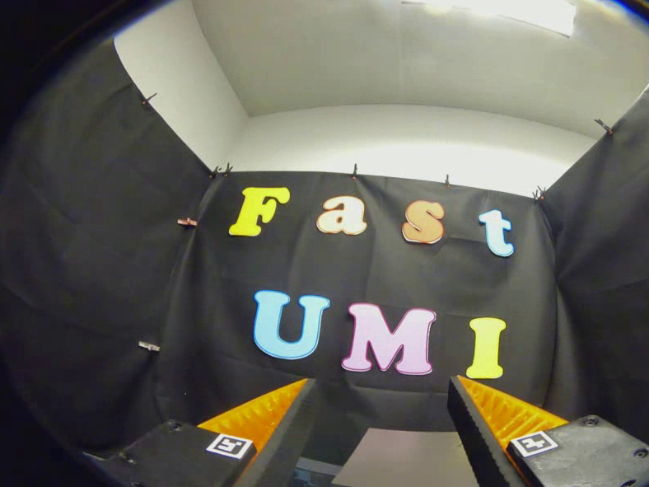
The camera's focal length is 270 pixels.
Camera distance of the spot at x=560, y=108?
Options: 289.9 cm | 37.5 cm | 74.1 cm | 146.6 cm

146.6 cm

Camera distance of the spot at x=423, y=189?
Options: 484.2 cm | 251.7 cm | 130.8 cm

130.8 cm

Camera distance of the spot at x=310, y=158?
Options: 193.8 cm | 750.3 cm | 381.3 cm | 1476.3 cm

193.8 cm

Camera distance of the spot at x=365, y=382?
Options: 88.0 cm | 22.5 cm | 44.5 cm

88.0 cm

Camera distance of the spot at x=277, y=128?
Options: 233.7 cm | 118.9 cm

233.7 cm

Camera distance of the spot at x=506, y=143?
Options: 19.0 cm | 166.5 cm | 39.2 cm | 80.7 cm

166.5 cm

